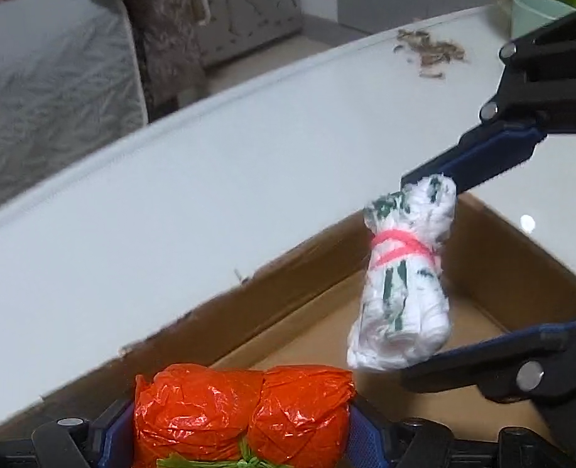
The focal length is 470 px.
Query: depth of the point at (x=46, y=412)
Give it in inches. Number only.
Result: 5.5
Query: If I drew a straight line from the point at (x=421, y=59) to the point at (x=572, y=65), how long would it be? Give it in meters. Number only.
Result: 0.304
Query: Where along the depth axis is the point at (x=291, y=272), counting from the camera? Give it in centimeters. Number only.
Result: 18.8
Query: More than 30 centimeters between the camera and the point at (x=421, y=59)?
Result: yes
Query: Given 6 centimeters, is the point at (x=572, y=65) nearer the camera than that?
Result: no
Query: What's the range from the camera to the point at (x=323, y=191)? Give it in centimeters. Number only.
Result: 27.9
